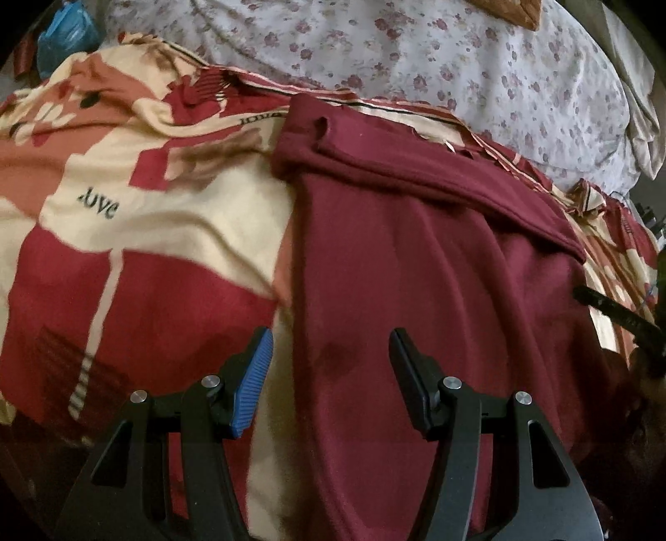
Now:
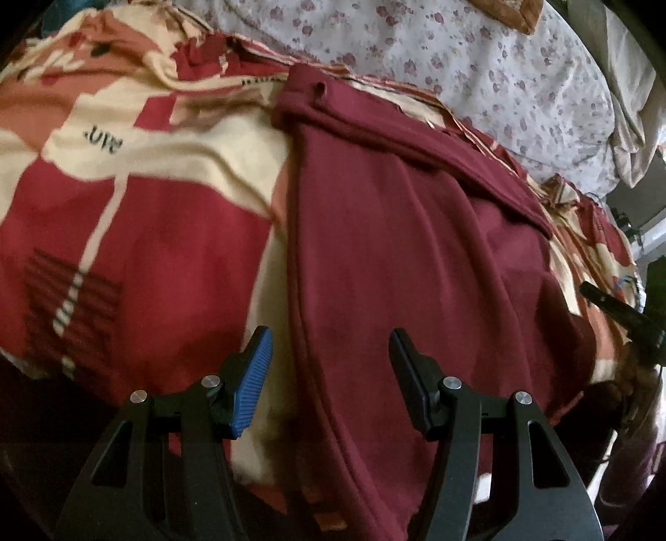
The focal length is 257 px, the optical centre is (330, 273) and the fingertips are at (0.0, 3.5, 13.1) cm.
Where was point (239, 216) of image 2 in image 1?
[239, 298]
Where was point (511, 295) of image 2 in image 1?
[540, 339]
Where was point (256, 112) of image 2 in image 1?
[255, 161]
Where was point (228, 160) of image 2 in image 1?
[223, 231]
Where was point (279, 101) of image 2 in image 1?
[277, 146]
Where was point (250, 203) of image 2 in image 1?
[250, 282]
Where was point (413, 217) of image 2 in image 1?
[435, 275]
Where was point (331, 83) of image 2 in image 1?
[335, 116]
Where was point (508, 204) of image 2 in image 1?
[538, 233]
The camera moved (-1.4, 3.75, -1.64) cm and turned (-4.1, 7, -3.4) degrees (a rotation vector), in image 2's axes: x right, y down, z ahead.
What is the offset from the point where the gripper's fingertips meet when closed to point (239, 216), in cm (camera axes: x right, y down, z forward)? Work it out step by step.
Match in image 1: (239, 298)
Lens distortion: small
Corrected for the turn = (239, 298) rotated by (4.1, -7, 3.4) degrees = (201, 274)
Disparity in y = 274 − 216 = 58 px
Pixels from centre = 274 − 273 = 1 px
Depth = (focal length × move down − pixels from centre × move ahead) ÷ disparity = (257 × 3.75 − 1 × (-1.64)) ÷ 58 = (963.75 − (-1.64)) ÷ 58 = 965.39 ÷ 58 = 16.6 cm
Right of the camera ≈ -6.3 cm
Down from the camera ≈ -4.0 cm
From the fingertips = (right, down, depth) − fingertips = (-6.3, -4.0, 16.6) − (0.0, 3.5, 13.1) = (-6.3, -7.5, 3.5) cm
Between the fingers? no
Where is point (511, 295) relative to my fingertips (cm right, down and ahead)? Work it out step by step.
Match in image 1: (540, 339)
Lens distortion: too large to triangulate
Estimated depth ≈ 19.1 cm
Right of the camera ≈ 16.4 cm
Down from the camera ≈ 2.0 cm
From the fingertips = (right, down, depth) − fingertips = (16.4, 2.0, 19.1) − (0.0, 3.5, 13.1) = (16.4, -1.5, 6.0) cm
Between the fingers? no
